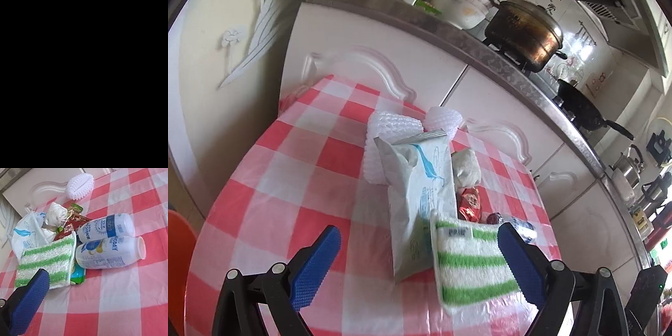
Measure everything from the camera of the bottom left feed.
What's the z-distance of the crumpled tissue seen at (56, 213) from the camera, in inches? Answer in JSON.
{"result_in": 12.3}

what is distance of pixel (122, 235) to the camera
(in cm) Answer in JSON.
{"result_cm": 21.9}

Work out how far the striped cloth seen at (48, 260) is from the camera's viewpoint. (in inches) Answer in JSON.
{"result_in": 9.8}

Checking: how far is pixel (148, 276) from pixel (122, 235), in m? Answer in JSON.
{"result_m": 0.069}

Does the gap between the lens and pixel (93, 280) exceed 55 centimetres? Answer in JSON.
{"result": false}

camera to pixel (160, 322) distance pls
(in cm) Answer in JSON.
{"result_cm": 14.4}

